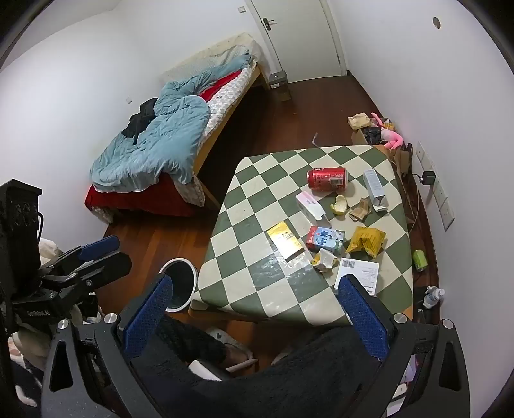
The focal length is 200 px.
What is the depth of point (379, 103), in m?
1.132
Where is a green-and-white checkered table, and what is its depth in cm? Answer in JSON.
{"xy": [257, 180], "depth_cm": 69.2}
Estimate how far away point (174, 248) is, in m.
1.295
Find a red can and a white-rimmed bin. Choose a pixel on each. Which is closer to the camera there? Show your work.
Red can: pixel (327, 178), depth ≈ 51.0 cm
White-rimmed bin: pixel (180, 283), depth ≈ 92.3 cm
Depths: 51.0 < 92.3
Closer to the camera: red can
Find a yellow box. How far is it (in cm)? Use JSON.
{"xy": [286, 240], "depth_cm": 50.8}
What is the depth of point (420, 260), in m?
0.631
